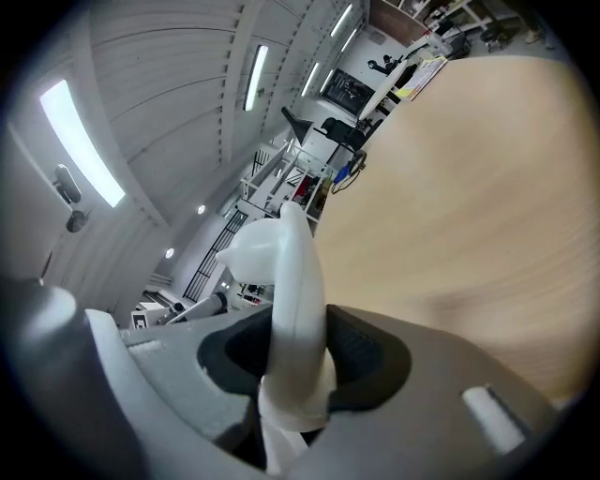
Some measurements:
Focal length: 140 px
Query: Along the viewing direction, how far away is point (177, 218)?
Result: 185 cm
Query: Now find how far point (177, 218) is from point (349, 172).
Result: 254 cm
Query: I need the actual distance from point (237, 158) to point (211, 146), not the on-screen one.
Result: 77 cm
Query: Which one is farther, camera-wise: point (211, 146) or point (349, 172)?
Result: point (211, 146)
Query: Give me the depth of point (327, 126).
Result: 168 cm
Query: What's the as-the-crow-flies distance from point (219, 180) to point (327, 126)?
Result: 206 cm
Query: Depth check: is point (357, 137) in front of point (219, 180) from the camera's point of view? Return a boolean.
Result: true
